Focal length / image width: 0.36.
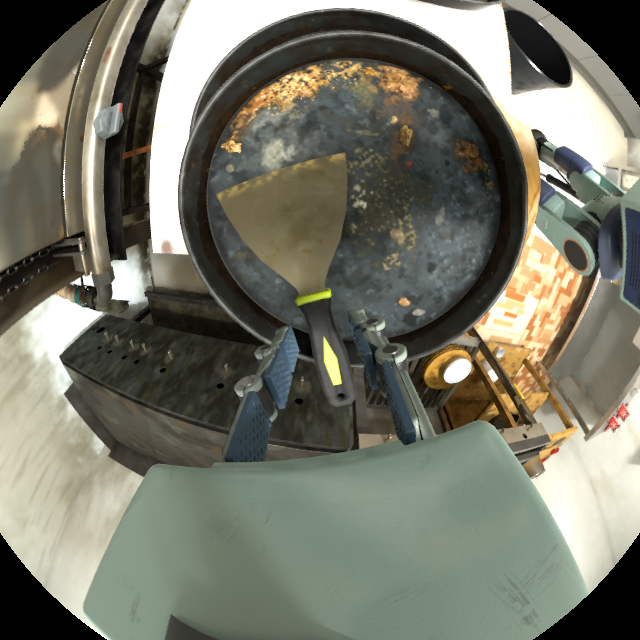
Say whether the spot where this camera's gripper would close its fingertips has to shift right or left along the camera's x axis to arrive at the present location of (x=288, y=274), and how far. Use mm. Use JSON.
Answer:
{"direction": "left", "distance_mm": 29}

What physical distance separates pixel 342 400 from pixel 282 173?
21.9 cm

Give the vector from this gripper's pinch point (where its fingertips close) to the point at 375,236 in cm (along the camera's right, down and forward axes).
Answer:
(4.9, -9.4, 3.0)

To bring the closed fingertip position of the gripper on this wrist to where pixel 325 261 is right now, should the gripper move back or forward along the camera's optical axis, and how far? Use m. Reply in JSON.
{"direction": "forward", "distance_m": 0.021}

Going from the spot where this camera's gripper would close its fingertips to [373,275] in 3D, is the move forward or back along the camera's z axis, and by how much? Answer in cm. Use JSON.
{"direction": "forward", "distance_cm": 5.0}

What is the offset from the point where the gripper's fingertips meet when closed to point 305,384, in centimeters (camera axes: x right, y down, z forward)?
(-4.6, 18.1, 52.1)

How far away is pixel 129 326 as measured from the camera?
2.515 feet

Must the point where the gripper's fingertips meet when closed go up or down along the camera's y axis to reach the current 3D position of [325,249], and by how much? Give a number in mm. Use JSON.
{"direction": "up", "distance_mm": 76}

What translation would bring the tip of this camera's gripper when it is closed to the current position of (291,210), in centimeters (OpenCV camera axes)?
(-2.6, -10.8, 0.8)

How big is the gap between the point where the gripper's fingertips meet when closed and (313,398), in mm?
522

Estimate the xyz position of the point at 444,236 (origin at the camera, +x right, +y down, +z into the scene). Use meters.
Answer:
(0.120, -0.081, 0.192)

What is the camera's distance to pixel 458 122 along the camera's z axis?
130 millimetres

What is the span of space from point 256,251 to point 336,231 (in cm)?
7.0

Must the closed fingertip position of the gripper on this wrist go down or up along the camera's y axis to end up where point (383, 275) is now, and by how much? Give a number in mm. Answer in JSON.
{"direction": "up", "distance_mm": 60}

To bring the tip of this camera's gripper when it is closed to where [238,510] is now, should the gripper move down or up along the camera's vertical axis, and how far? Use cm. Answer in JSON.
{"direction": "down", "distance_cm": 2.1}

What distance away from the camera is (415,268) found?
21.2 centimetres

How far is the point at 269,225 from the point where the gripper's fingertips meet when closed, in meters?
0.107

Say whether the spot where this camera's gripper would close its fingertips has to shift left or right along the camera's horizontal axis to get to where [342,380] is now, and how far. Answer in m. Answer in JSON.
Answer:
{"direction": "right", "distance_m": 0.020}

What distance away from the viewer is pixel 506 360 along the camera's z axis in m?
1.283
